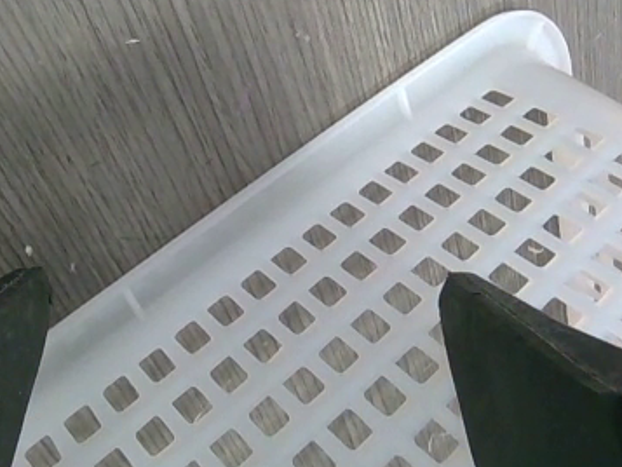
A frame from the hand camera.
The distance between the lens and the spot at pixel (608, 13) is 26.0cm.
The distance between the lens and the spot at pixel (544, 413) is 10.2cm.
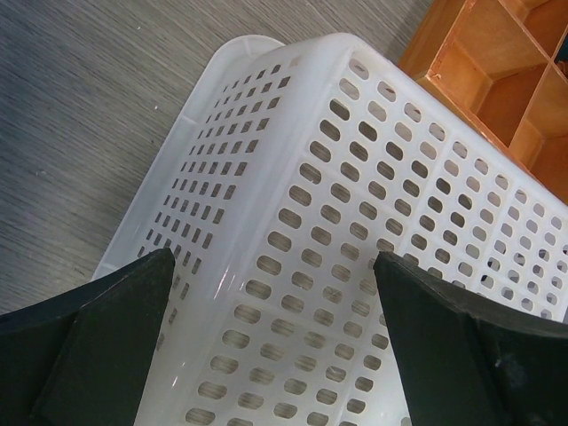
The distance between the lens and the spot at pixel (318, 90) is 12.8cm.
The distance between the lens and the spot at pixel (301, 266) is 12.9cm.
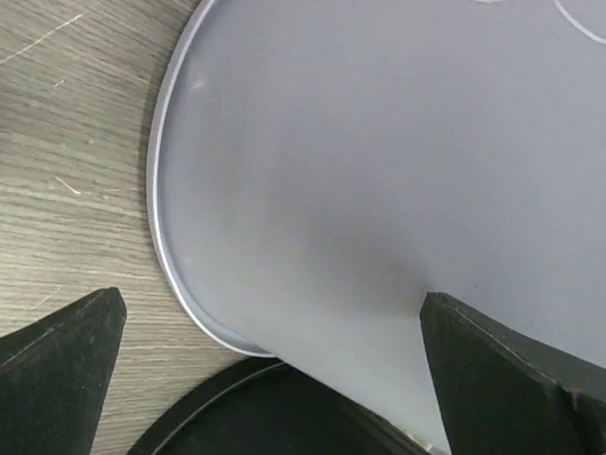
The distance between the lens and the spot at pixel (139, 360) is 25.5cm.
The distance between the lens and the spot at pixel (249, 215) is 19.2cm.
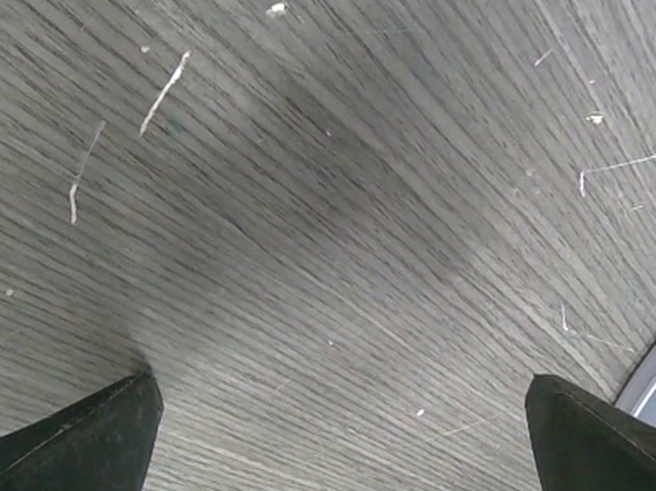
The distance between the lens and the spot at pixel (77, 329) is 13.5cm.
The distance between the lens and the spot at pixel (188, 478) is 16.9cm.
